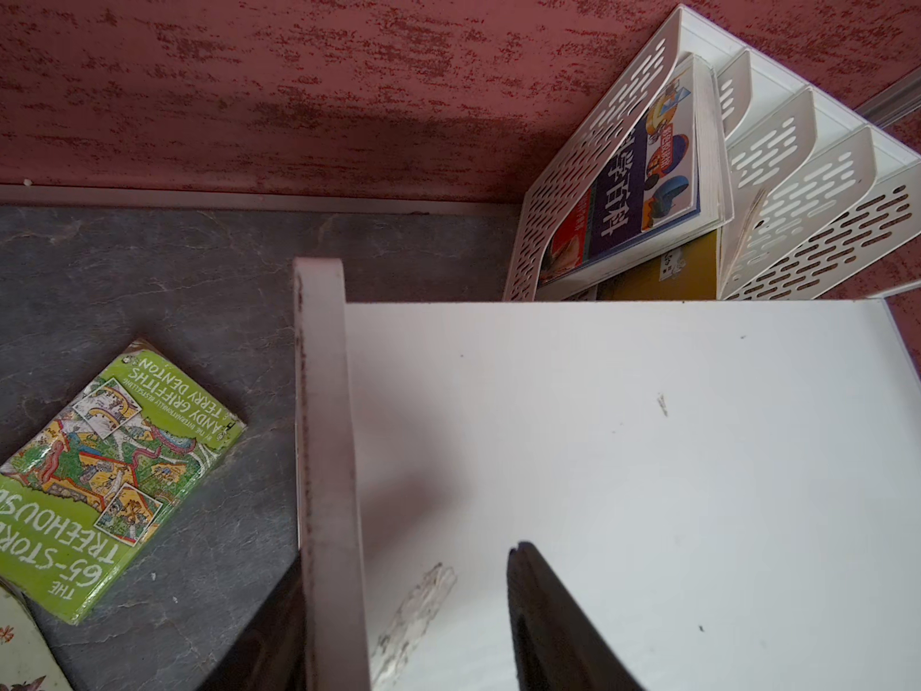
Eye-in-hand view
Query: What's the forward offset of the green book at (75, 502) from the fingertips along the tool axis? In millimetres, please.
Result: 181 millimetres
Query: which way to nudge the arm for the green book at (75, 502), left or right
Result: Left
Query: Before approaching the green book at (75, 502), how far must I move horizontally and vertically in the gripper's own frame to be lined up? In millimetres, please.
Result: Left: 299 millimetres; down: 180 millimetres
